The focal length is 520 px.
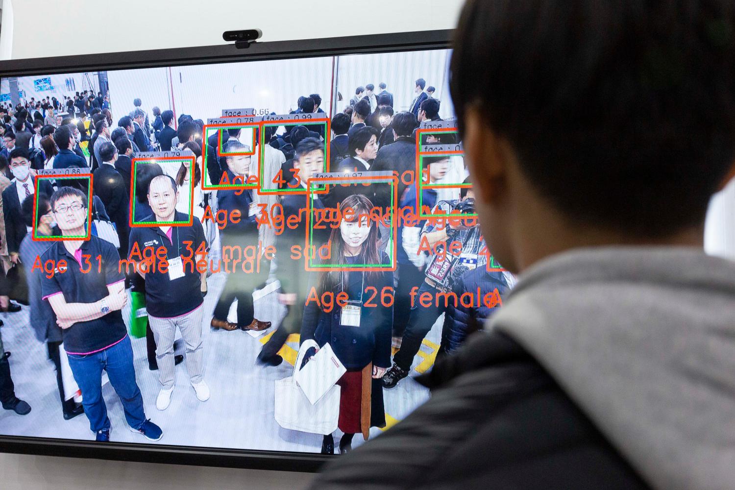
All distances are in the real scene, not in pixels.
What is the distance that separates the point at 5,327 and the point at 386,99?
1.36 metres

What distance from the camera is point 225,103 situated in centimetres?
153

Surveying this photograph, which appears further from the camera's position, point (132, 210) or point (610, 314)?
point (132, 210)

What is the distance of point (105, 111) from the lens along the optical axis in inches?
63.1

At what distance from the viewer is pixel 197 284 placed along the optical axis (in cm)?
152

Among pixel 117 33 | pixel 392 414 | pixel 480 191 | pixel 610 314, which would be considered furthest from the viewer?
pixel 117 33

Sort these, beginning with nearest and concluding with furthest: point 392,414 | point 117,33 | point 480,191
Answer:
1. point 480,191
2. point 392,414
3. point 117,33

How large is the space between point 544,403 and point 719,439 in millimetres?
97

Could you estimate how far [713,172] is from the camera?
369mm

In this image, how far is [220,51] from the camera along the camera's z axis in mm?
1531

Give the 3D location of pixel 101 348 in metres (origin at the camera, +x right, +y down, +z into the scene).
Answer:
(-0.79, 0.31, 1.56)

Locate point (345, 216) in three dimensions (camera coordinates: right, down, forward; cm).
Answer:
(-6, -8, 145)

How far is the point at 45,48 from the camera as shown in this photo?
5.99ft

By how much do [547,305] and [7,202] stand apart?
5.90ft

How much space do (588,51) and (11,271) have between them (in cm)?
181

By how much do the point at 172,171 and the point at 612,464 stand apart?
4.79ft

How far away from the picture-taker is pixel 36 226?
1.62 m

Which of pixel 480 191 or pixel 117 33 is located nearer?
pixel 480 191

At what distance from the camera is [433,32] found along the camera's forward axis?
1.42 metres

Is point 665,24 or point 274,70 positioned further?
point 274,70

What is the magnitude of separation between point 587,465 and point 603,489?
16 mm

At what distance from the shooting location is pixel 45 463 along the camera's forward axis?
5.56 ft

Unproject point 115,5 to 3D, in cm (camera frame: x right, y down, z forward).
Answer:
(-86, -82, 178)
